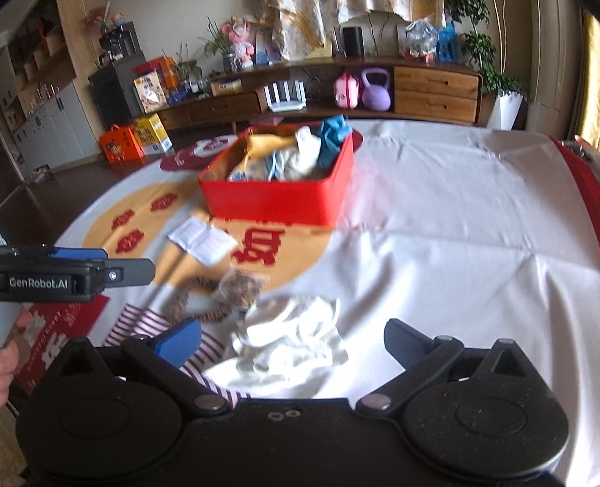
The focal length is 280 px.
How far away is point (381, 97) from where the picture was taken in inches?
56.08

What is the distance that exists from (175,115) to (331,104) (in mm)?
1159

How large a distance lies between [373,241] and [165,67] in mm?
2391

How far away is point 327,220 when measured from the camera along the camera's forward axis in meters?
0.332

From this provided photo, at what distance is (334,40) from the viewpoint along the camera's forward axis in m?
1.460

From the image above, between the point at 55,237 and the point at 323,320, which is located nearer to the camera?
the point at 323,320

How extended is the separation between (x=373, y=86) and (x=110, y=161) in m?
2.301

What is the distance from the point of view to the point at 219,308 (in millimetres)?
266

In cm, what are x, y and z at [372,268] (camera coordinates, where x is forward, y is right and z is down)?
(27.8, 7.3, 2.5)

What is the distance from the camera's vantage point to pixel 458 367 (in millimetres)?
75

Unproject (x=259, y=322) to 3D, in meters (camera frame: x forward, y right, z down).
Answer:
(0.233, -0.034, 0.067)

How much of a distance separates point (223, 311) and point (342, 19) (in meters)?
1.754

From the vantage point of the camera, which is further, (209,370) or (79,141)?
(79,141)

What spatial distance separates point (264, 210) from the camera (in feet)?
1.128

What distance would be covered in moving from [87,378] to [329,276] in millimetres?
245

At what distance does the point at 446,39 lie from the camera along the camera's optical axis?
1218 mm

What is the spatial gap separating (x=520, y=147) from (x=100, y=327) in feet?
2.398

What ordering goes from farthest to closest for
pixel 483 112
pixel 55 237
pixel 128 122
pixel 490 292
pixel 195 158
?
pixel 128 122 → pixel 55 237 → pixel 483 112 → pixel 195 158 → pixel 490 292

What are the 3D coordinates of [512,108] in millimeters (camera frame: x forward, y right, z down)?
(1163, 1249, -808)

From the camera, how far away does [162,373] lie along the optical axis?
2.53 inches

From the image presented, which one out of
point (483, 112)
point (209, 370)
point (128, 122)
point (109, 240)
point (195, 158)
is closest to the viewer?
point (209, 370)

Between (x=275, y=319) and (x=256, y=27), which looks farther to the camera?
(x=256, y=27)

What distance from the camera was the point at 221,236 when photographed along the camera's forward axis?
1.125ft
